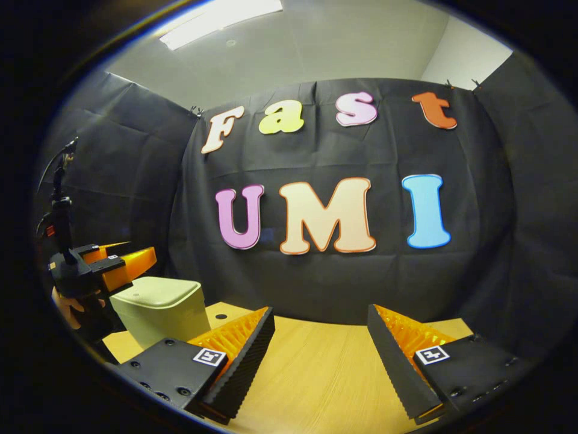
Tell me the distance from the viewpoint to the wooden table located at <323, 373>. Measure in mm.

I'd say 353mm.

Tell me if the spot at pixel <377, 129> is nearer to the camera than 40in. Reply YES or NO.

YES.

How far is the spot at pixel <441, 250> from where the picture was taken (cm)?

Depth: 50.6cm.

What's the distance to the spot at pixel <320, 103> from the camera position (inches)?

Its depth is about 31.9in.

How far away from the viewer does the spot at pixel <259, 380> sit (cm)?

About 32.6cm.

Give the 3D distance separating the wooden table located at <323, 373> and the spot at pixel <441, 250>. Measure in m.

Somewhere around 0.572m.

